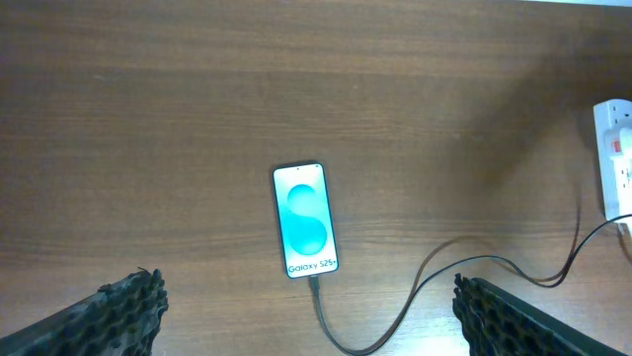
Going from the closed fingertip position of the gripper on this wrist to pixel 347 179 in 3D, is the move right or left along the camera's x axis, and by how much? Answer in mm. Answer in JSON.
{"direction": "right", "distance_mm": 47}

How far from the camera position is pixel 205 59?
480 millimetres

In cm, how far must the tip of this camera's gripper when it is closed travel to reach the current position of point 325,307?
39.5

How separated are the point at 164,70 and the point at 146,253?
0.865ft

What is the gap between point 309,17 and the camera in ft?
1.68

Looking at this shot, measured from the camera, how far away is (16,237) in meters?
0.42

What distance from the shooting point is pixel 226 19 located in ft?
1.61

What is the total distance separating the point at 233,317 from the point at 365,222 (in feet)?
0.76

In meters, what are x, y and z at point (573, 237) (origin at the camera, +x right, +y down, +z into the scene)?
(0.426, 0.098, 0.527)

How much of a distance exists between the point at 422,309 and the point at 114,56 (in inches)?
23.10

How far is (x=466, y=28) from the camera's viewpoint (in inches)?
21.56

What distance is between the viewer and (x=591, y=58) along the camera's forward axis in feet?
1.89

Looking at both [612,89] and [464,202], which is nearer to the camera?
[464,202]

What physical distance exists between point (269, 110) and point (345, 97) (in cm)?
12.0

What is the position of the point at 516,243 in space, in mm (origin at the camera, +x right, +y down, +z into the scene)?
(322, 104, 512)

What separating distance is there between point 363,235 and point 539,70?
43.0 cm

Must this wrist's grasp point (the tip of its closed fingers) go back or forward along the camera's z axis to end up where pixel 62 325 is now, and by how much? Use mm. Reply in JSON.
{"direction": "back", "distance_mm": 34}

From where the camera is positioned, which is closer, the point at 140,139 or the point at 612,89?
the point at 140,139

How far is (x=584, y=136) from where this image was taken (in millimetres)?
553

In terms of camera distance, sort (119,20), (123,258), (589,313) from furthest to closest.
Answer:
1. (589,313)
2. (119,20)
3. (123,258)

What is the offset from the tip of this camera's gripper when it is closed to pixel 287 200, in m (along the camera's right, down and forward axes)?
(-0.040, -0.003, 0.369)

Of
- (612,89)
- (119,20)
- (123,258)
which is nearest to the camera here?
(123,258)

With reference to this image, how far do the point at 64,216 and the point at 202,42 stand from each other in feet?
1.02

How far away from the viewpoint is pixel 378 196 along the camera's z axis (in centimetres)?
49.1

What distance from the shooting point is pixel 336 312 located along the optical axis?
46.2cm

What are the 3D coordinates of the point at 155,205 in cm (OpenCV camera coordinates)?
(-22.5, 3.7, 44.6)

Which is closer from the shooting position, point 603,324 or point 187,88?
point 187,88
